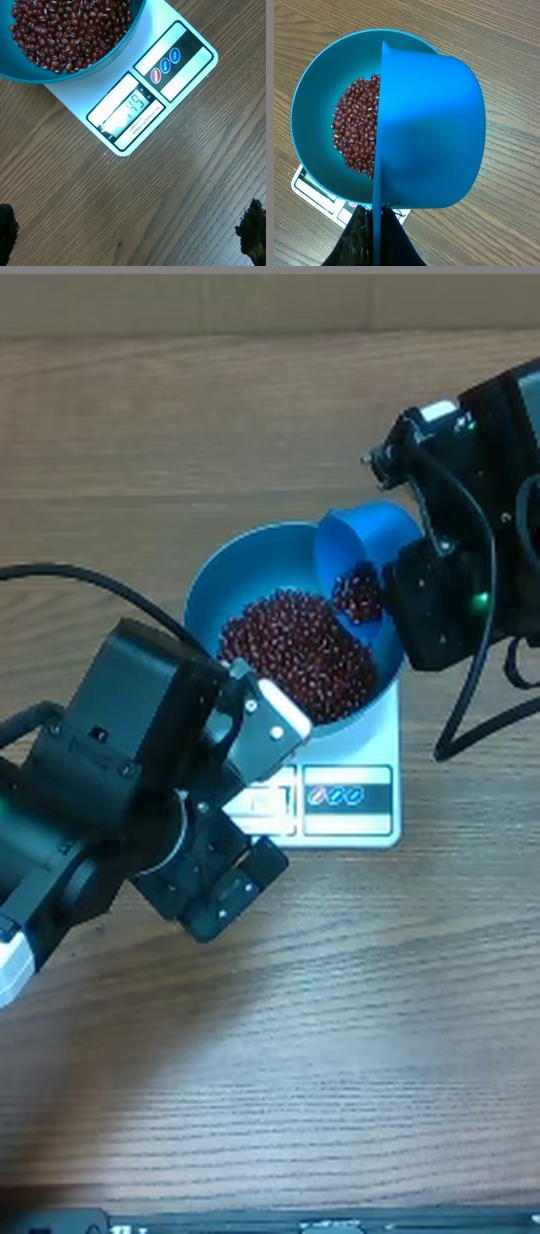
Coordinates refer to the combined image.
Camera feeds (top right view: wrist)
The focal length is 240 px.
The bowl at [317, 111] — depth? Roughly is fine. Say it as you would aloud.
Twenty-six centimetres.

How far off is point [328, 176] from whoever took this picture? Roughly is fine. Say it as you would aloud.
Twenty-four centimetres.

camera to point [329, 151] distance pls
Roughly is fine. Say it as you would aloud.
Twenty-seven centimetres.

How far is point [357, 119] from where the picture was taken? Roughly is fine. Say it as you would aloud.
Twenty-seven centimetres.

distance from camera to point [276, 19]? Roughly is fine. Say it as you would aloud.
Thirty-five centimetres.

Please tell me the depth of point [497, 224] as seen from the camera. Roughly is fine. Say it as you would aloud.
Thirty centimetres.

How far back from the lens is point [289, 182]? Roughly is fine. Say it as you would aloud.
Thirty-two centimetres.

